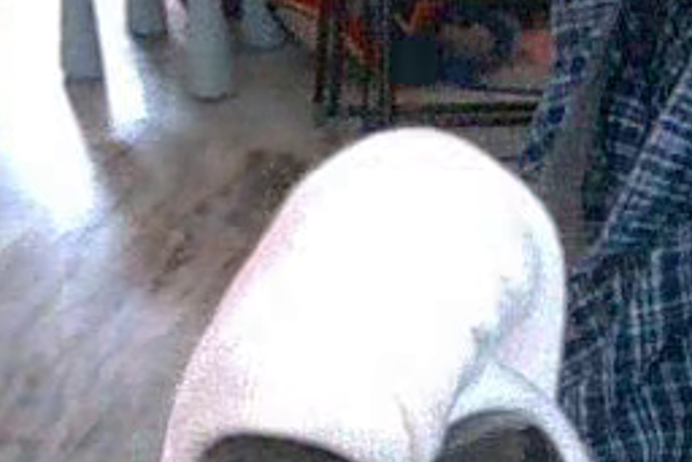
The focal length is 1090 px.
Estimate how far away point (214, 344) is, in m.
0.097
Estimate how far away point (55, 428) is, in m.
1.164
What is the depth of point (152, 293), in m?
1.344
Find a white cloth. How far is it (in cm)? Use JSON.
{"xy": [393, 312], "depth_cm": 8.9}
